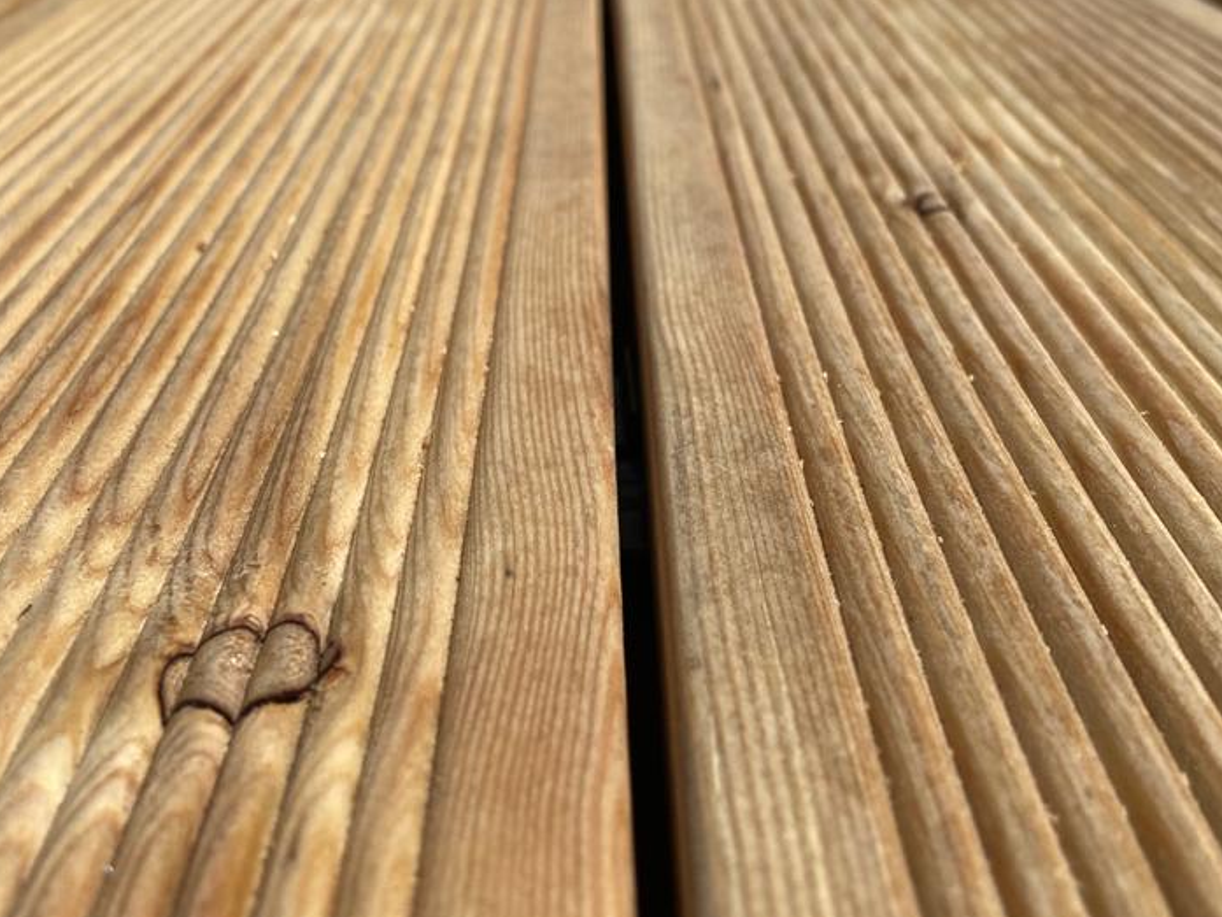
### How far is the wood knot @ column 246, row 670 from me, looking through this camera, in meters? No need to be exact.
0.14 meters

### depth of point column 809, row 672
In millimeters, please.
137 millimeters

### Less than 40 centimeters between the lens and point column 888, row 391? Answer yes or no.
yes

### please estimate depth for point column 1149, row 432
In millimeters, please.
167 millimeters

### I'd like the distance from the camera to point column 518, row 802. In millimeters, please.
126 millimeters

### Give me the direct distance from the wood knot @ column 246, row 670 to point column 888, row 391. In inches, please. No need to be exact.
3 inches

